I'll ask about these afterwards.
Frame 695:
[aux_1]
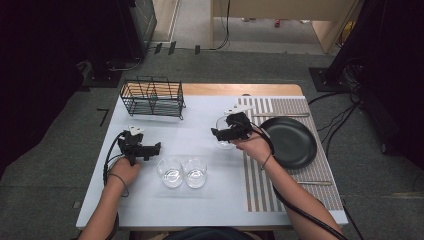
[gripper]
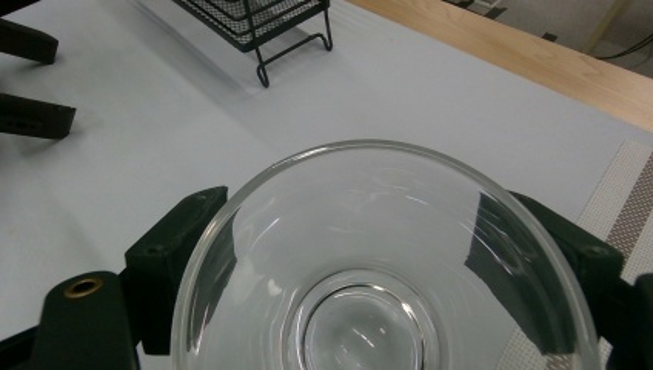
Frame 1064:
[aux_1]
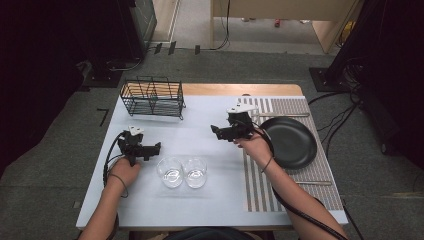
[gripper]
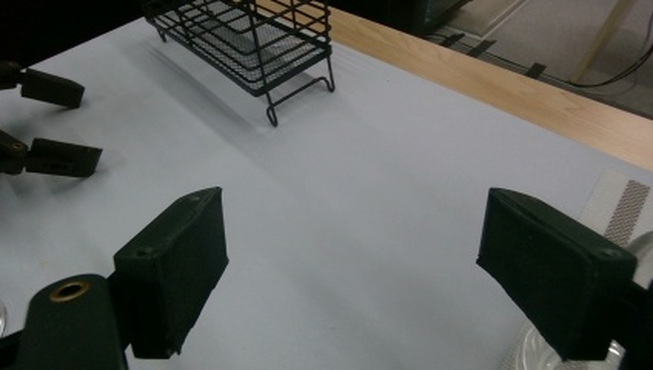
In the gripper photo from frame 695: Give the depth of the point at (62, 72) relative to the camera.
~27.0 cm

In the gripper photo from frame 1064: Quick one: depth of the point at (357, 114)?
~27.0 cm

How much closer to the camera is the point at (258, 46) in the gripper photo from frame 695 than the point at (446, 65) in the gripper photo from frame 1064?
11.7 cm

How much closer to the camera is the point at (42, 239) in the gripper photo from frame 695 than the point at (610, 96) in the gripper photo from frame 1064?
95.0 cm

